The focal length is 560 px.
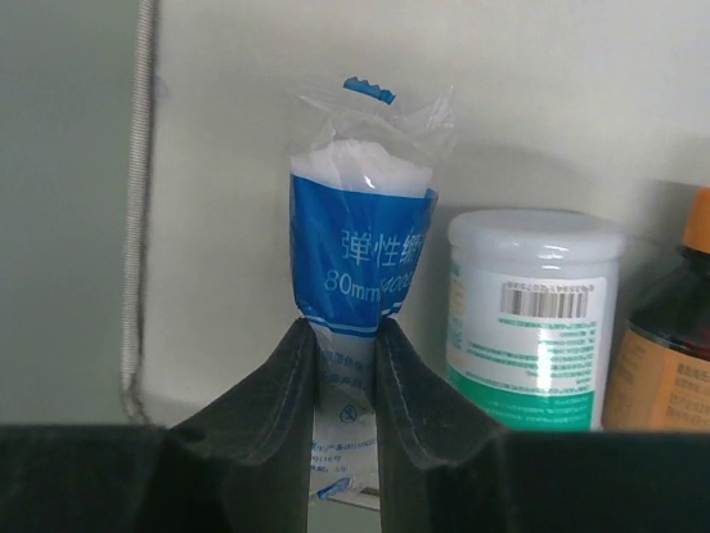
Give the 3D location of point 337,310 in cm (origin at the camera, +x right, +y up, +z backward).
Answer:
(-0.4, -1.0, -12.8)

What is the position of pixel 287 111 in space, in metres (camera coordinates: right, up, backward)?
(-0.021, 0.049, -0.174)

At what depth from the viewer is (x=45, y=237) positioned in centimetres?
14.5

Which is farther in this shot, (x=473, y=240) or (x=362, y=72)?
(x=362, y=72)

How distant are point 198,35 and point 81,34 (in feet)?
0.125

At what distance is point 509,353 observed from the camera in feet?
0.464

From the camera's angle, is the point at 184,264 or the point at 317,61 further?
the point at 184,264

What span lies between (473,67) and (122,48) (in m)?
0.105

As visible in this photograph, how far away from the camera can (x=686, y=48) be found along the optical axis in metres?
0.155

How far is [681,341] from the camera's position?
0.460 feet

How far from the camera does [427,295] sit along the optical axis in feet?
0.598

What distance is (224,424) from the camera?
80 mm

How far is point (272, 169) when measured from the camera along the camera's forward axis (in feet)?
0.590

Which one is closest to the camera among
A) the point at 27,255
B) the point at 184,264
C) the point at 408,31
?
the point at 27,255

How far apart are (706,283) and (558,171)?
0.167 feet

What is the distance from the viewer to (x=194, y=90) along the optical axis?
177 mm

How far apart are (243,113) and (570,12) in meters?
0.101

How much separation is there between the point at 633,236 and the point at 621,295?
0.061 ft

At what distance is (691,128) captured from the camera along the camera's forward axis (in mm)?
160

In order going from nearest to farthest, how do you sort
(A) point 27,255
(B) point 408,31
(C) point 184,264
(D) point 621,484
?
(D) point 621,484, (A) point 27,255, (B) point 408,31, (C) point 184,264

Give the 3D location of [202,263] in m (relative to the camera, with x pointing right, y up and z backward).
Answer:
(-0.052, 0.001, -0.190)

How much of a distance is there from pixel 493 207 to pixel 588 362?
57mm

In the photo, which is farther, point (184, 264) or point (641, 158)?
point (184, 264)
